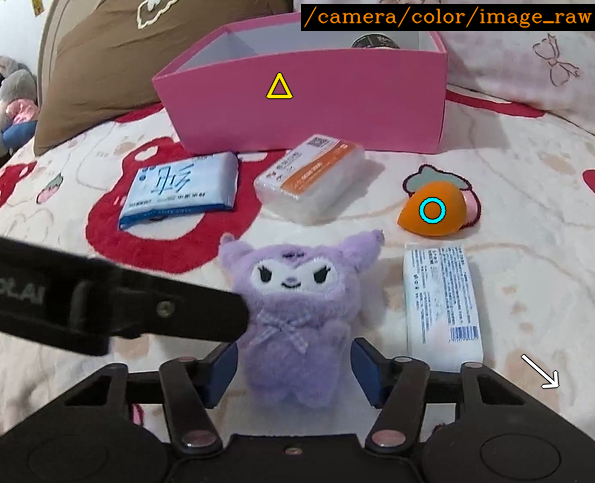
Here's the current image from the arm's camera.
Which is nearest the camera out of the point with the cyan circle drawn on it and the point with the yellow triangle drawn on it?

point with the cyan circle drawn on it

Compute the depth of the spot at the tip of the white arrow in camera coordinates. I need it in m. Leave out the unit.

0.129

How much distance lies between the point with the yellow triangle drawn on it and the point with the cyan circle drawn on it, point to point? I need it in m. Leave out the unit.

0.175

